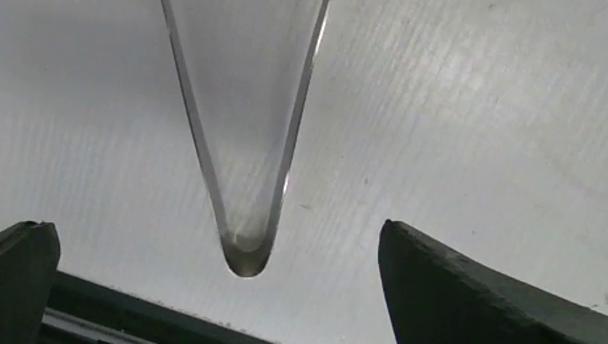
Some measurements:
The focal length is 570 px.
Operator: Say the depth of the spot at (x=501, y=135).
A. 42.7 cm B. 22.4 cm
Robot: B.
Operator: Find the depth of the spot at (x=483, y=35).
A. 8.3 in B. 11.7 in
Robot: A.
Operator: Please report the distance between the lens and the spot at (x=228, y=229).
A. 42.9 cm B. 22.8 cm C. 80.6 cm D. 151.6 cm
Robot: B.
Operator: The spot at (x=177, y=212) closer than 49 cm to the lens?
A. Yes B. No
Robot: A.
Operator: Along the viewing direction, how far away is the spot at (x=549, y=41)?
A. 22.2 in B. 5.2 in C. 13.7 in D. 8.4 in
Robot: D.
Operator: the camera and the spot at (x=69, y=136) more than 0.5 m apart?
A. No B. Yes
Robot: A.
